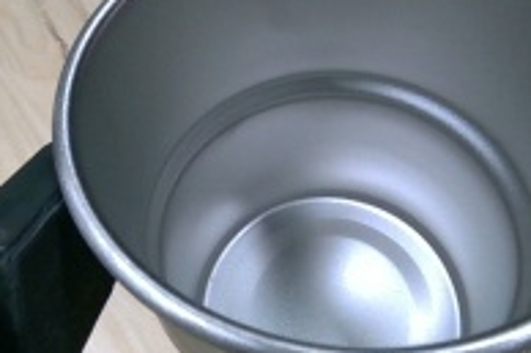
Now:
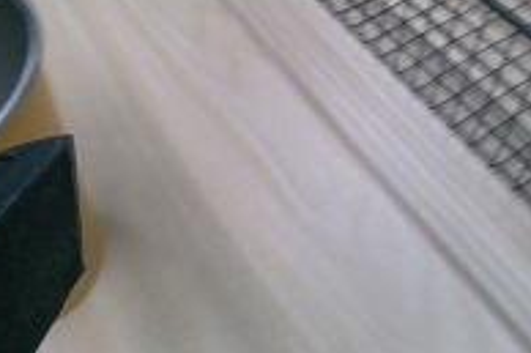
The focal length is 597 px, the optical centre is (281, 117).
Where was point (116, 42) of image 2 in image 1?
hidden
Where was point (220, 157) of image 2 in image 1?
out of view
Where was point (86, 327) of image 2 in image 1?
out of view
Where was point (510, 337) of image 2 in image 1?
out of view
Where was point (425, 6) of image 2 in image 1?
hidden
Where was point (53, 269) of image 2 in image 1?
on the gripper
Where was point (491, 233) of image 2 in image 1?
out of view
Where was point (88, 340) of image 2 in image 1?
out of view
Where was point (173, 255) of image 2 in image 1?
out of view
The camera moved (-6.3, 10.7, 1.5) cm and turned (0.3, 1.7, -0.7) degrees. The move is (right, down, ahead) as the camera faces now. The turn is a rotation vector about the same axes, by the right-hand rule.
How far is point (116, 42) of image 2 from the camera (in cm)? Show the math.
In image 1: hidden, so can't triangulate
Depth ≈ 31.1 cm
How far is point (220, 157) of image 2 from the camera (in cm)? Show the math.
In image 1: out of view, so can't triangulate
Depth ≈ 26.5 cm
